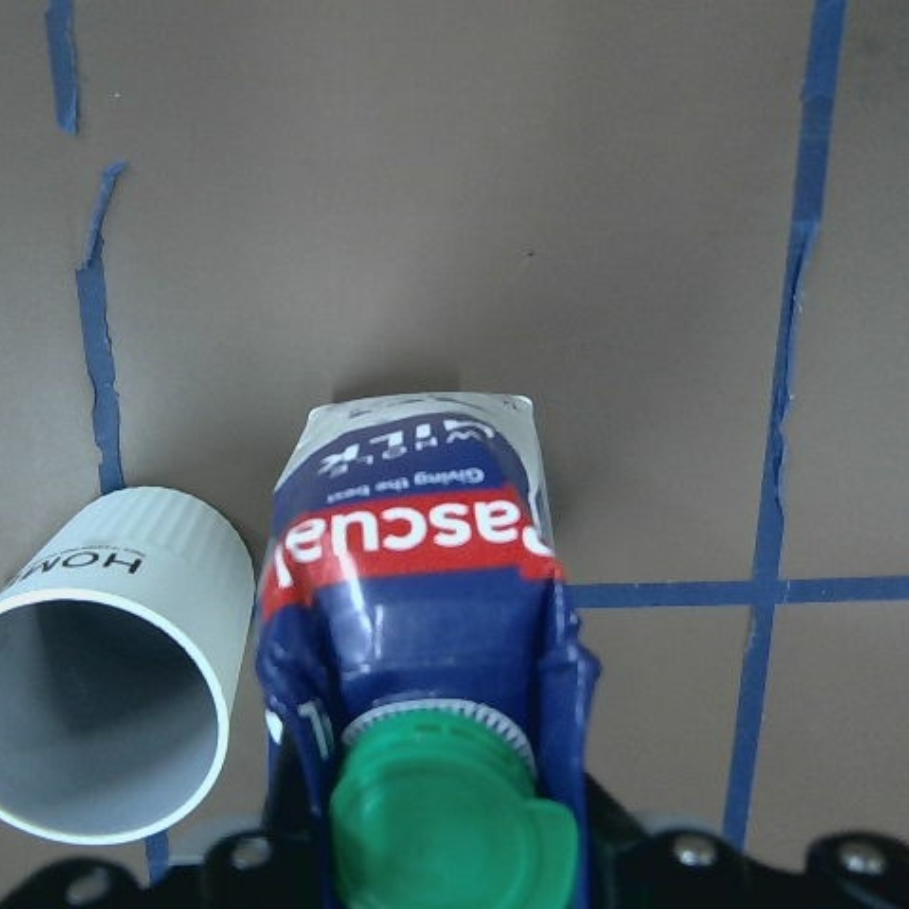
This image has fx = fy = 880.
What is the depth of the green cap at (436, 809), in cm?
13.0
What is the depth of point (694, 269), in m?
0.297
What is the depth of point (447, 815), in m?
0.128
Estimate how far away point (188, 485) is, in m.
0.320
